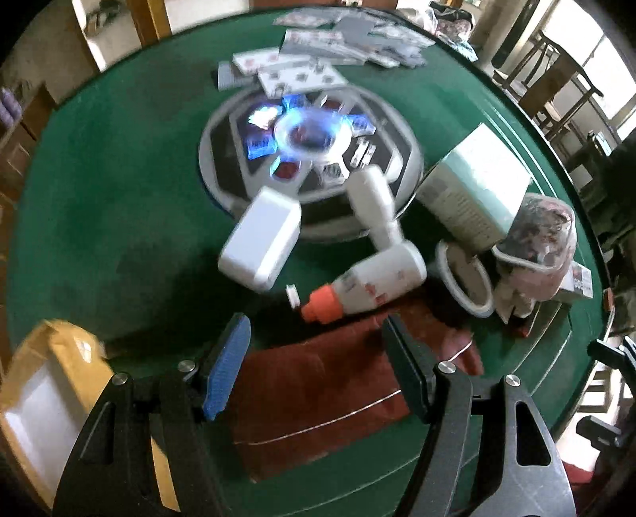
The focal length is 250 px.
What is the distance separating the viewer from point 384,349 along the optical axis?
122mm

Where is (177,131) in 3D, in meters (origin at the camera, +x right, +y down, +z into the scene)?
(-0.131, -0.122, 0.182)

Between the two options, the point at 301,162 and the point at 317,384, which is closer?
the point at 317,384

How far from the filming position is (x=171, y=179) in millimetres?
166

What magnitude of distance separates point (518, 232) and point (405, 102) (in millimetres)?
178

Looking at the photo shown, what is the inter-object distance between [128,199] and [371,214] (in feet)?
0.64

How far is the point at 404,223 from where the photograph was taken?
0.564 ft

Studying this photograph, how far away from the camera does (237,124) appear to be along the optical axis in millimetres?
186

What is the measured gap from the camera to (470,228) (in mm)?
151

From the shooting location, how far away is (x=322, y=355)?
0.396ft

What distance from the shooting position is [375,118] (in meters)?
0.20

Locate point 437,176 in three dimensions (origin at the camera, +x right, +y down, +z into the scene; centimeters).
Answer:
(8.4, -5.8, 14.8)

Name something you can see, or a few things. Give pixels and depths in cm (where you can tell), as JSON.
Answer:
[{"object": "yellow box", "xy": [47, 397]}, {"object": "playing cards", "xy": [318, 51], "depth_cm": 23.6}, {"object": "red pouch", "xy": [318, 389], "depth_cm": 11.5}]

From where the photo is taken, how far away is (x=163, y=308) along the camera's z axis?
0.14 m

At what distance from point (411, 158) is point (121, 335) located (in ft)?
0.90

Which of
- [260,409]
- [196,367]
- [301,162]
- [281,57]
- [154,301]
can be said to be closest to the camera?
[196,367]

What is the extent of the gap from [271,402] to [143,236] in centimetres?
14.6
